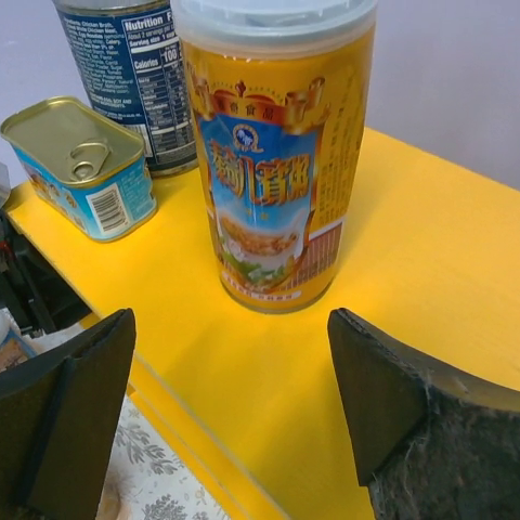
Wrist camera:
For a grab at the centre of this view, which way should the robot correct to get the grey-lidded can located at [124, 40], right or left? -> left
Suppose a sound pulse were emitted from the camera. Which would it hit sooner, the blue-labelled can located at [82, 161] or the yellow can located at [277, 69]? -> the yellow can
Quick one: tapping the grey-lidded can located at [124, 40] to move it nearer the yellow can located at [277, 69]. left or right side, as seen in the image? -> left
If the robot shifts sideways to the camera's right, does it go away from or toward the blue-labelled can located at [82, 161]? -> away from
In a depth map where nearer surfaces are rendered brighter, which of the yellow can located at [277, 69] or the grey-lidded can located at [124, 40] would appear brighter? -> the yellow can
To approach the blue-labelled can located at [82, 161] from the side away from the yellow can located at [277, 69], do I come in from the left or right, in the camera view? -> left
